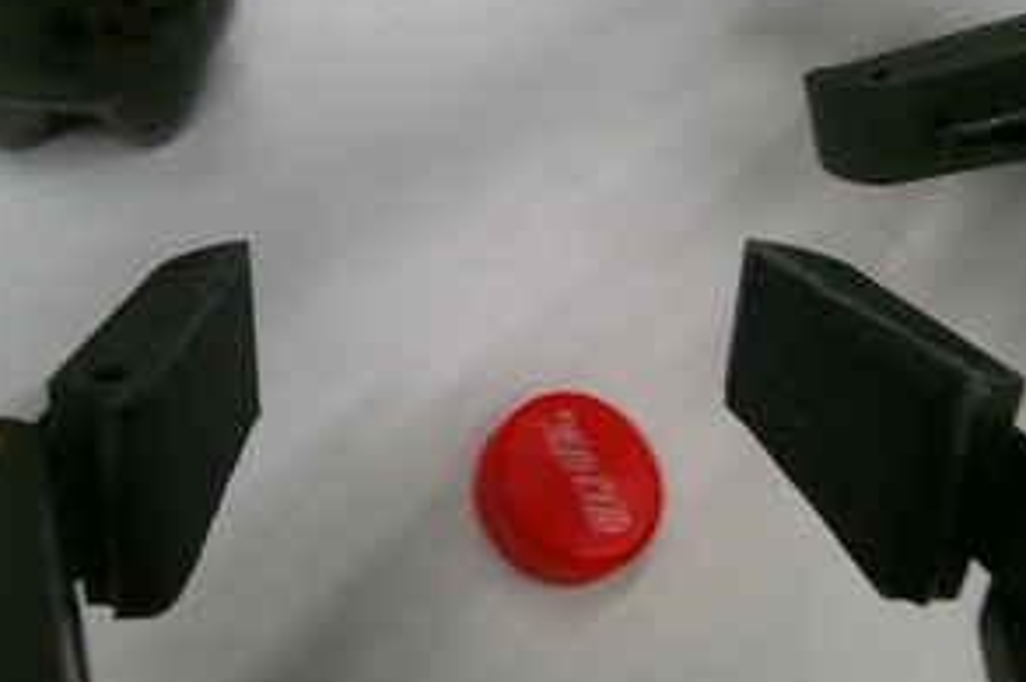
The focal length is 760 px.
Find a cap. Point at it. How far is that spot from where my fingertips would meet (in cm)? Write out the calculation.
Where the fingertips would meet: pixel (513, 300), depth ≈ 11.2 cm
Cap: pixel (569, 484), depth ≈ 12.3 cm
Ahead = object depth - fingertip depth = 12.3 - 11.2 = 1.1 cm
Right of the fingertips ≈ 1.0 cm
Down from the fingertips ≈ 3.0 cm
Total distance = √(ahead² + right² + down²) = √(1.1² + 1.0² + 3.0²) = 3.3 cm
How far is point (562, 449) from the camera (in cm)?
12.5
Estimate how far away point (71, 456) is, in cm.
6.6
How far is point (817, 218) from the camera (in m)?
0.18
